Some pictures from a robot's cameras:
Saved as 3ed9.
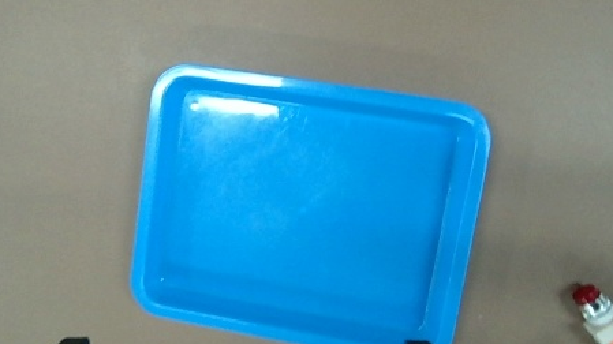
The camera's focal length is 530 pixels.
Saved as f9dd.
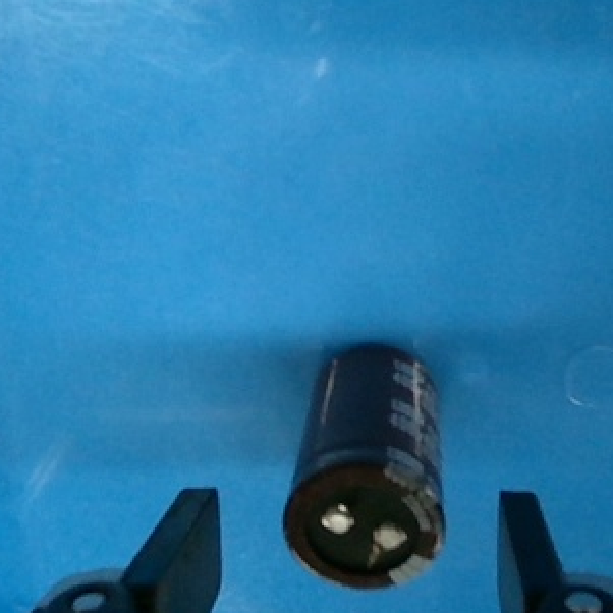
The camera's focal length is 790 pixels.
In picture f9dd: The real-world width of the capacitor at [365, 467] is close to 1.1 inches.
